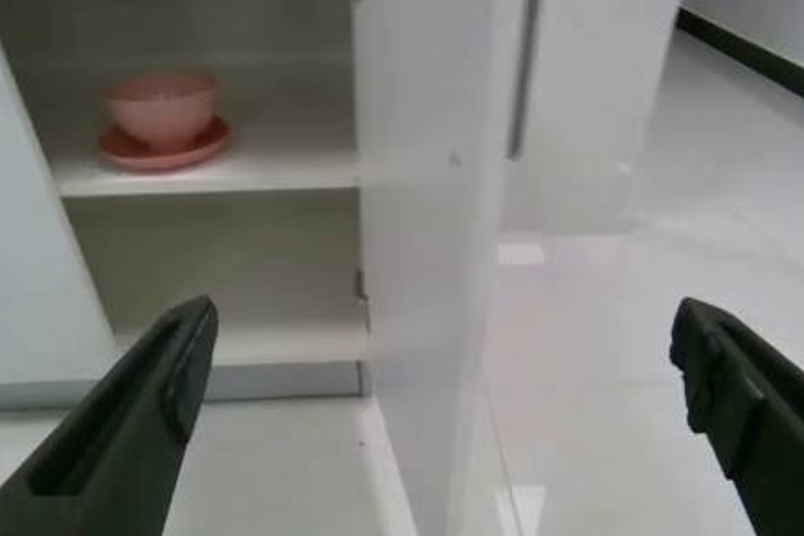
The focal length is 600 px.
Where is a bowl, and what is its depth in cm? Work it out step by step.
Position in the image: (155, 116)
Endpoints: (111, 111), (213, 111)
Size in the image = 213 - 111 = 102 px
Actual size ≈ 12.4 cm
Distance from the camera = focal length * actual size / size in the image = 600 * 12.4 / 102 = 72.9 cm
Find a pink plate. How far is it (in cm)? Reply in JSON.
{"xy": [122, 147], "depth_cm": 77.6}
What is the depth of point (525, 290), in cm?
123.2
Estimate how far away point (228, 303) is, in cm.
99.4
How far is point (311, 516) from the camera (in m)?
0.840
